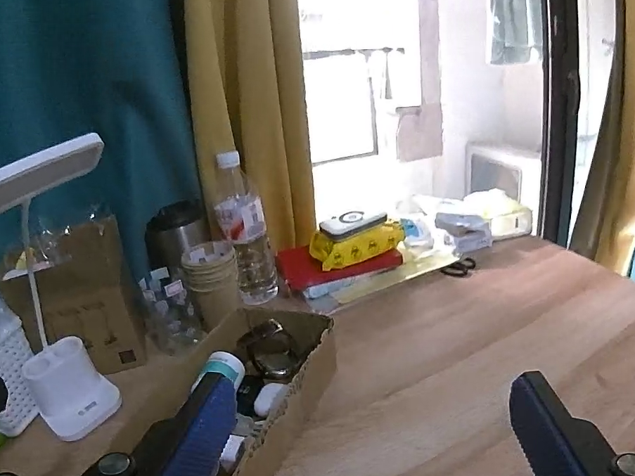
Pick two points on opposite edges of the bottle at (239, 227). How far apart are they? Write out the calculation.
True size: about 6.2 cm
Edges: (222, 232), (265, 222)
Size in pixels = sqrt((265 - 222)^2 + (232 - 222)^2) = 44 px
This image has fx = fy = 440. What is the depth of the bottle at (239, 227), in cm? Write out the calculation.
Distance = focal length * true size / size in pixels = 440 * 6.2 / 44 = 62.0 cm
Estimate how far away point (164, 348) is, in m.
0.525
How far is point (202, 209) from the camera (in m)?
0.580
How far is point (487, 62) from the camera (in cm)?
204.8
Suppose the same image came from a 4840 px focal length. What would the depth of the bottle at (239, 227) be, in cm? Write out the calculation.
Distance = focal length * true size / size in pixels = 4840 * 6.2 / 44 = 682.0 cm
